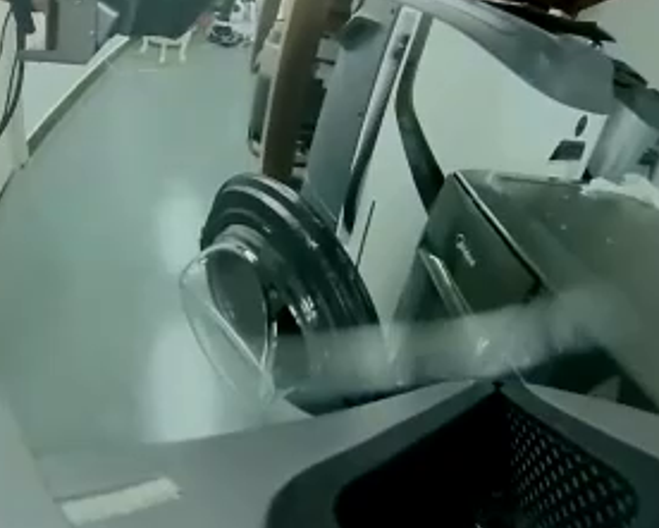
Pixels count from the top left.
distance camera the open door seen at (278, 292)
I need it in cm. 59.6
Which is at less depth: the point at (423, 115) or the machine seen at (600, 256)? machine seen at (600, 256)
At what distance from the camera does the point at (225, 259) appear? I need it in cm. 67.8
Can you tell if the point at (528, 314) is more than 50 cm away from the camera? no
